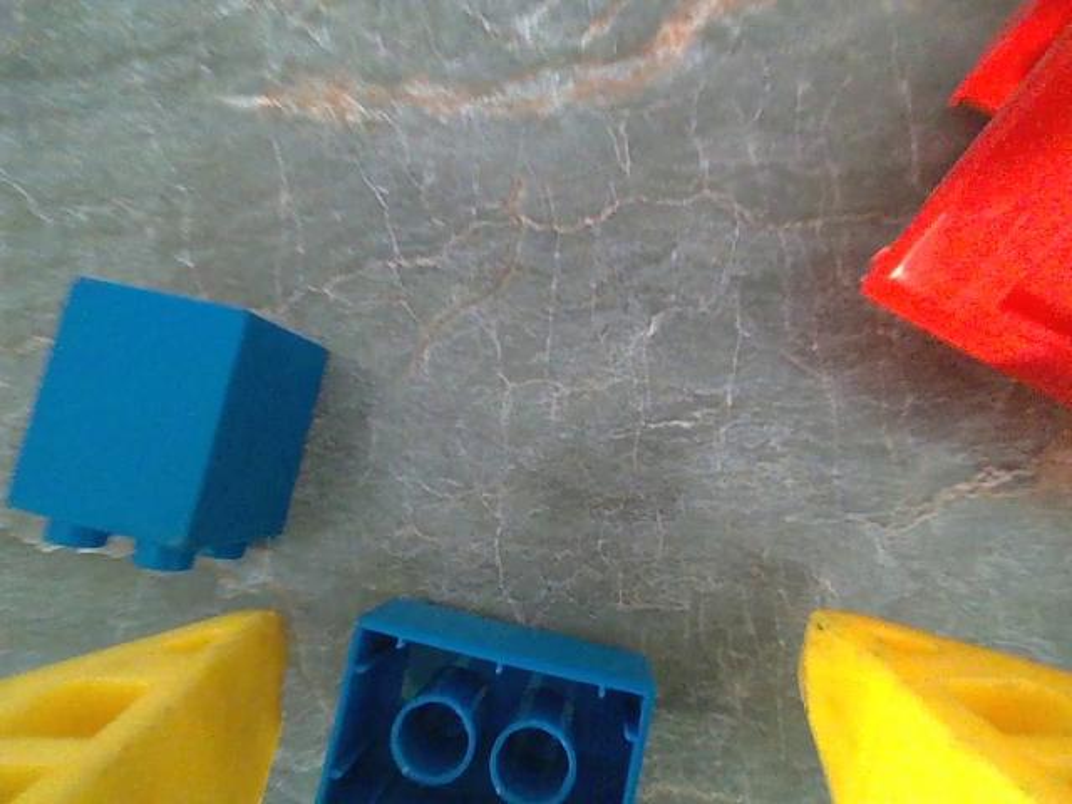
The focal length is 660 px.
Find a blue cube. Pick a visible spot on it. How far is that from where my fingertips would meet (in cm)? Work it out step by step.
Where the fingertips would meet: pixel (545, 642), depth ~ 9.3 cm
Blue cube: pixel (163, 421), depth ~ 10.1 cm
Forward = object depth - fingertip depth = 10.1 - 9.3 = 0.8 cm
Right of the fingertips ~ -5.9 cm
Down from the fingertips ~ -3.1 cm
Straight-line distance = sqrt(forward**2 + right**2 + down**2) = sqrt(0.8**2 + (-5.9)**2 + (-3.1)**2) = 6.7 cm
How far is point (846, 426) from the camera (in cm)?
12.2
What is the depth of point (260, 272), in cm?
13.7
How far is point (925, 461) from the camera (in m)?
0.120
